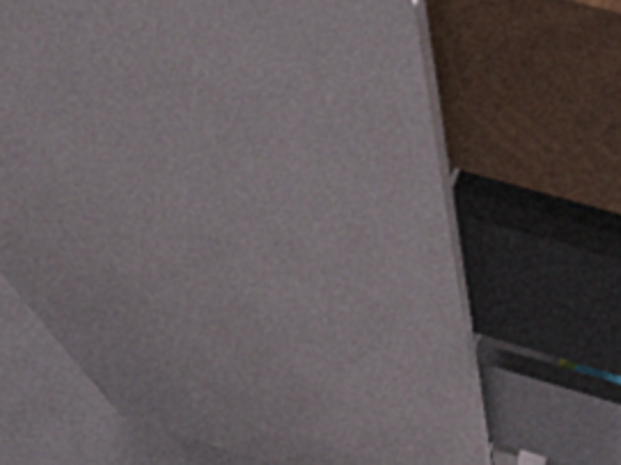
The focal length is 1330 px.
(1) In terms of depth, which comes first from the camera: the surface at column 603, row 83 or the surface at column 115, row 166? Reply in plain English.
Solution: Checking the surface at column 603, row 83 against the surface at column 115, row 166, the one with less depth is the surface at column 603, row 83.
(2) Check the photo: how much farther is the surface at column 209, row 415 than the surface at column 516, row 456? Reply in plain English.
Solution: The depth gap between the surface at column 516, row 456 and the farther surface at column 209, row 415 is 9.6 centimetres.
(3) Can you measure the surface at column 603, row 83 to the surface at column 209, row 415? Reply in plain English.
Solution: The segment joining the surface at column 603, row 83 and the surface at column 209, row 415 has a length of 39.9 centimetres.
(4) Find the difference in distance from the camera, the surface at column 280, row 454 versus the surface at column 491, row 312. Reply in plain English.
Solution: Depth-wise, the surface at column 280, row 454 exceeds the surface at column 491, row 312 by 23.4 centimetres.
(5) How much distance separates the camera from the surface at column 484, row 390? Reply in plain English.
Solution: The distance between the camera and the surface at column 484, row 390 comes out to 51.9 centimetres.
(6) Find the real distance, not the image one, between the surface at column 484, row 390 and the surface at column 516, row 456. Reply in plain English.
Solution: The 3D distance between the surface at column 484, row 390 and the surface at column 516, row 456 comes to 6.8 centimetres.
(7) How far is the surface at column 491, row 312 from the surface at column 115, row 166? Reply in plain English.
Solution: The real-world distance between the surface at column 491, row 312 and the surface at column 115, row 166 is approximately 13.2 centimetres.
